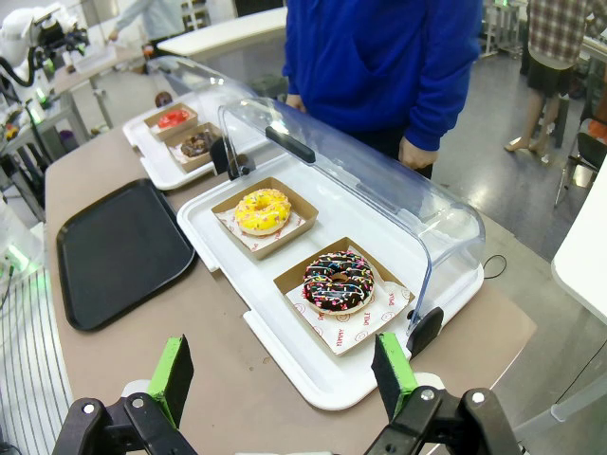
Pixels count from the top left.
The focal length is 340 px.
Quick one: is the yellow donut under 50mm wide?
no
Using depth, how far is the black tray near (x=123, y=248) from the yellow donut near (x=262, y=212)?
Somewhere around 279mm.
